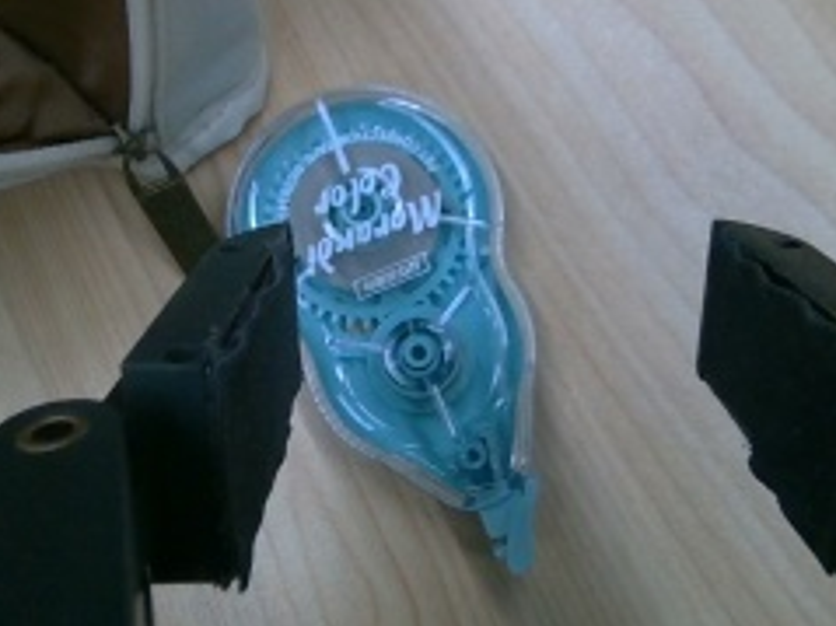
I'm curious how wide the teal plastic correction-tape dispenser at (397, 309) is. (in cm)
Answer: 4.2
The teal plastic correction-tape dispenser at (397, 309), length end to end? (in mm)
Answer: 90
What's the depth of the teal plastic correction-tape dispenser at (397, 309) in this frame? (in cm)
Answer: 13.8
